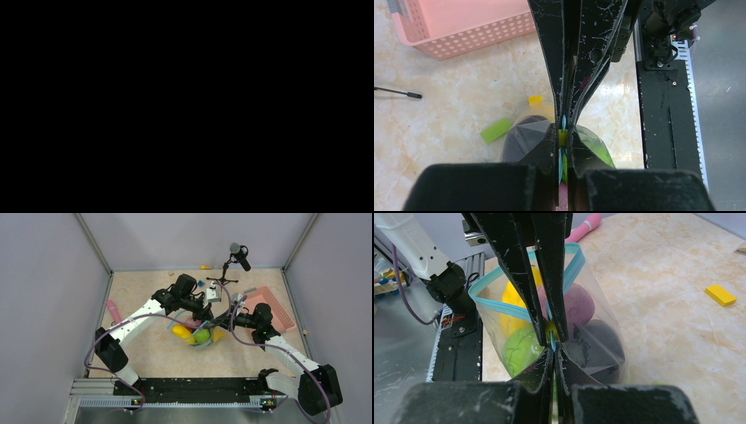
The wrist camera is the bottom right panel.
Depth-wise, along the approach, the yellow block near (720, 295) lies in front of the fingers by 20.1 centimetres.
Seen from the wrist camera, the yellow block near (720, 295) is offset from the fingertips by 32.9 centimetres to the right.
